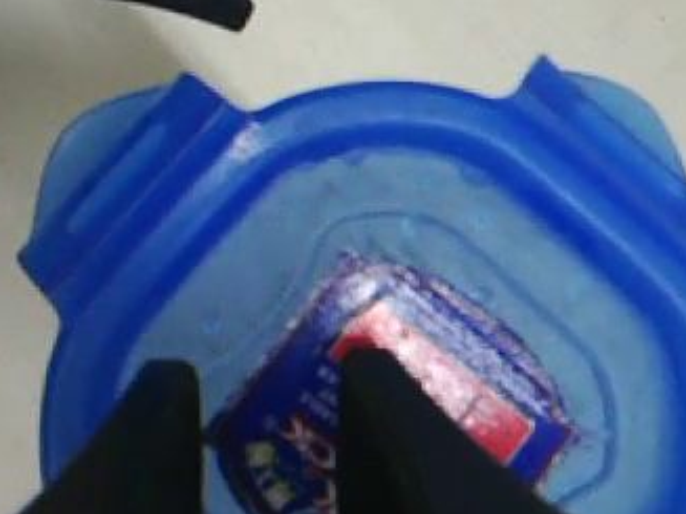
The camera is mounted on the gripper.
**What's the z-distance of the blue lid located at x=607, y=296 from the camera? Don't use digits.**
five inches

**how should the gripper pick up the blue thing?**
grip it gently by its raised rim or one of the side flaps, so the thin plastic doesn't bend too much.

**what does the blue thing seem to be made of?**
see-through plastic

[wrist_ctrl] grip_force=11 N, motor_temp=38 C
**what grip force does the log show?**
the log shows a grip force of 11 N.

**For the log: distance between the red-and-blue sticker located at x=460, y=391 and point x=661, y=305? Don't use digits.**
one inch

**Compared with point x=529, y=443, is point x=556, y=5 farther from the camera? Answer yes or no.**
yes

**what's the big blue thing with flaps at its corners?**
it looks like a plastic snap-on container lid.

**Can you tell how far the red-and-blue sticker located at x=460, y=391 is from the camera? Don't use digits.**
five inches

